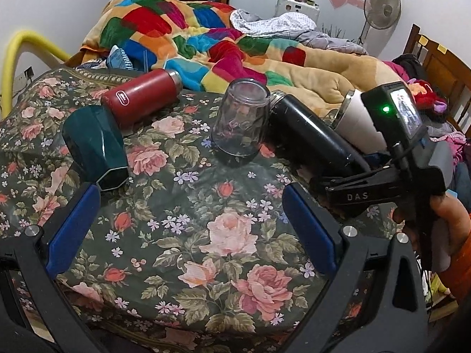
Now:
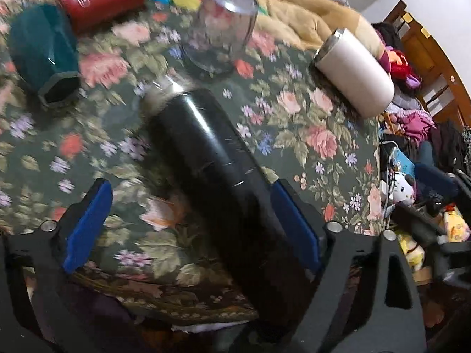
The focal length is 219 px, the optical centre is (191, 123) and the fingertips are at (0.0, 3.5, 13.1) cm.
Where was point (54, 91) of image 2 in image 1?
[108, 181]
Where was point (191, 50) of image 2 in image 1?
[219, 138]
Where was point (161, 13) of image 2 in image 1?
[192, 105]
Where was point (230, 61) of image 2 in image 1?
[254, 145]
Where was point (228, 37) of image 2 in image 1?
[249, 127]
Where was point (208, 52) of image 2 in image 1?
[234, 139]
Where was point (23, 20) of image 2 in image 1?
[76, 118]
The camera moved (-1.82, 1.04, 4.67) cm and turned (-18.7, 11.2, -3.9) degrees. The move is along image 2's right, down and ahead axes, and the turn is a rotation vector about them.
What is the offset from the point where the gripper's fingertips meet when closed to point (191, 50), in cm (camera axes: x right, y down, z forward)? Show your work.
In image 1: (219, 138)
Lens distortion: too large to triangulate
Estimated depth ≈ 23.9 cm
Right of the camera ≈ 0.0 cm
Down from the camera ≈ -8.3 cm
Offset = (right, down, depth) - fingertips = (0.0, -8.3, 23.9) - (0.0, 3.5, 13.1) = (0.0, -11.8, 10.8) cm
Would closing now pinch that exact spot? no
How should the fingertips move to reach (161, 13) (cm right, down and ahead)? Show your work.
In image 1: (192, 105)
Lens distortion: too large to triangulate
Estimated depth ≈ 28.2 cm
Right of the camera ≈ -4.2 cm
Down from the camera ≈ -15.7 cm
Offset = (right, down, depth) - fingertips = (-4.2, -15.7, 28.2) - (0.0, 3.5, 13.1) = (-4.2, -19.2, 15.1) cm
Would closing now pinch that exact spot? no
